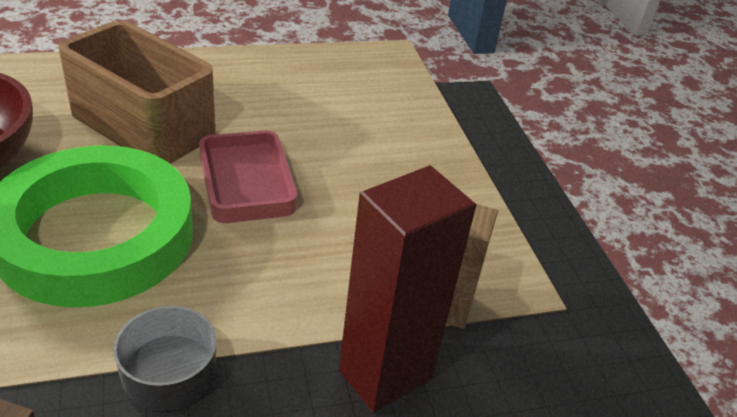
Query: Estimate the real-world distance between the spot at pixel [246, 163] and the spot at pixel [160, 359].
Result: 16 centimeters
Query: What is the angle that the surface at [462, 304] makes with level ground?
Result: 90 deg
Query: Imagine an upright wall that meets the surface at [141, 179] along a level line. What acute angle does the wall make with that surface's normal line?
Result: 90 deg
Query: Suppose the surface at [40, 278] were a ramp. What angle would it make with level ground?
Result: 90 deg
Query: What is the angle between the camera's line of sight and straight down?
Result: 49 deg
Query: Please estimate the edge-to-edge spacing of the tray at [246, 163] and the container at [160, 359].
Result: 9 centimeters
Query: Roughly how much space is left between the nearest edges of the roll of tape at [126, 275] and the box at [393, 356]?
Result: 11 centimeters
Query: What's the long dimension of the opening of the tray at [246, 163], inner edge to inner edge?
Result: 7 centimeters
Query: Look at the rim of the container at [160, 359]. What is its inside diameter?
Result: 4 centimeters
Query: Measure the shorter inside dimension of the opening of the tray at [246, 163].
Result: 5 centimeters
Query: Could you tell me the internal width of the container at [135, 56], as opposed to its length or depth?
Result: 5 centimeters
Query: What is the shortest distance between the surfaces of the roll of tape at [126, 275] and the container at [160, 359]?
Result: 3 centimeters
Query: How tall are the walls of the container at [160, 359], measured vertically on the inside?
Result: 2 centimeters
